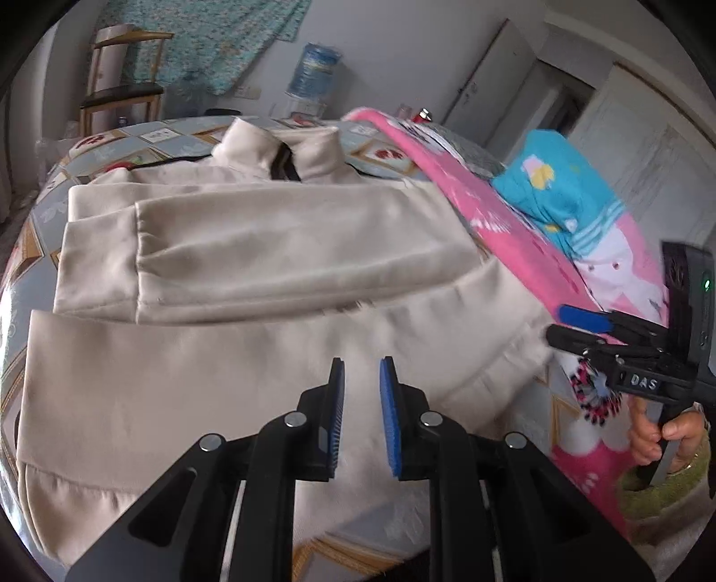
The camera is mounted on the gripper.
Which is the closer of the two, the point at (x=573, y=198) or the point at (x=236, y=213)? For the point at (x=573, y=198) versus the point at (x=236, y=213), closer to the camera is the point at (x=236, y=213).
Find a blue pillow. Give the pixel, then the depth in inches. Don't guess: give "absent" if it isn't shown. (x=560, y=188), 26.9 inches
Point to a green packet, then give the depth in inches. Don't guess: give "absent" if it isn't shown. absent
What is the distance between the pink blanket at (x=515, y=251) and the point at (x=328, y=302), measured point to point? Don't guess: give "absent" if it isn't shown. The vector from the pink blanket at (x=515, y=251) to the point at (x=328, y=302) has a length of 15.2 inches.
